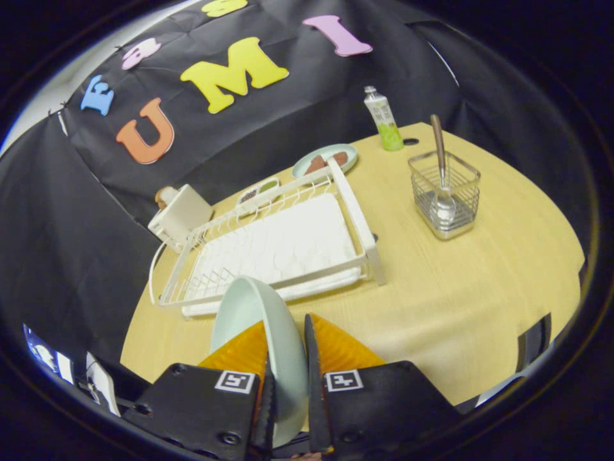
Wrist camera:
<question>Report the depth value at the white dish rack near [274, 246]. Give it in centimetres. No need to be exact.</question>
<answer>39 cm</answer>
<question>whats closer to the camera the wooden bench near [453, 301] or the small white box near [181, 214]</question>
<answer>the wooden bench</answer>
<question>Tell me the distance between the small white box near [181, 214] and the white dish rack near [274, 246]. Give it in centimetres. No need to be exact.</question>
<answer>36 cm</answer>
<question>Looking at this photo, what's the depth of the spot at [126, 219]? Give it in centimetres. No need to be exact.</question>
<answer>75 cm</answer>
